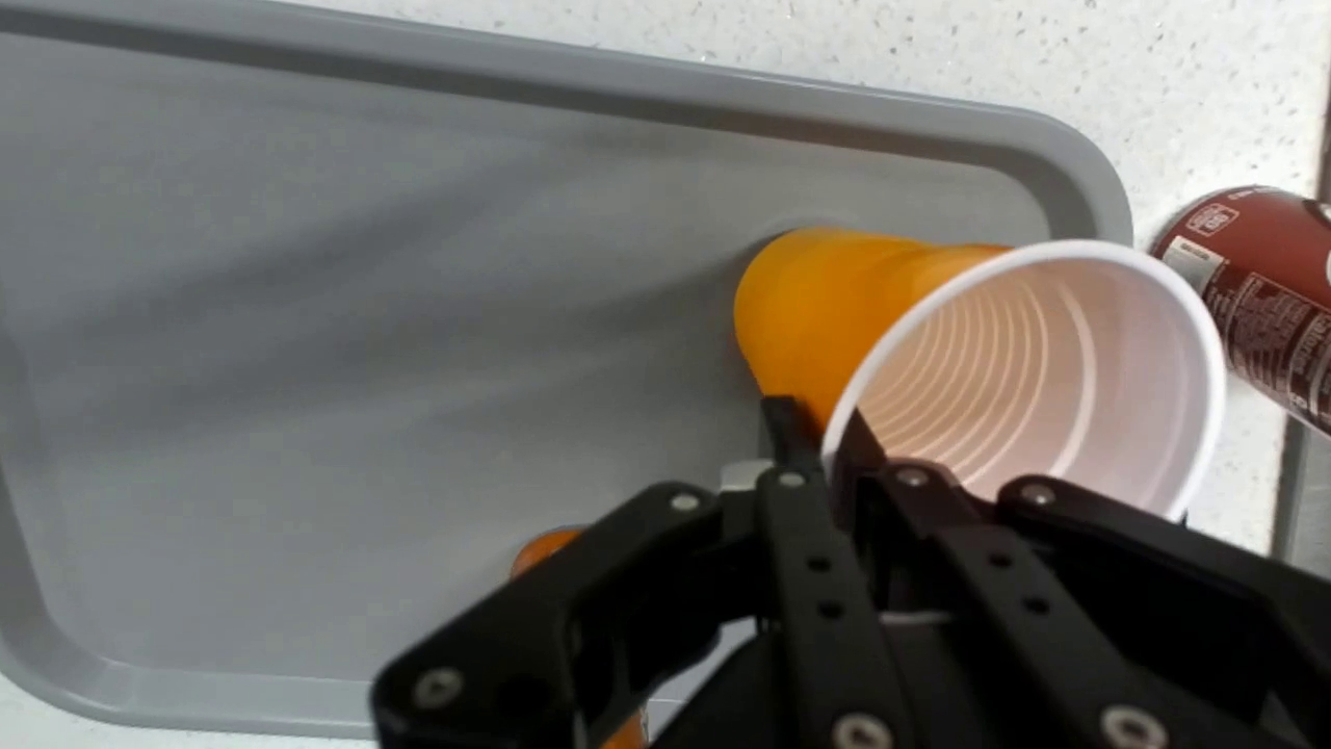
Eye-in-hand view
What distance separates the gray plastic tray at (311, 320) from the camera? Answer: 26.7 cm, roughly.
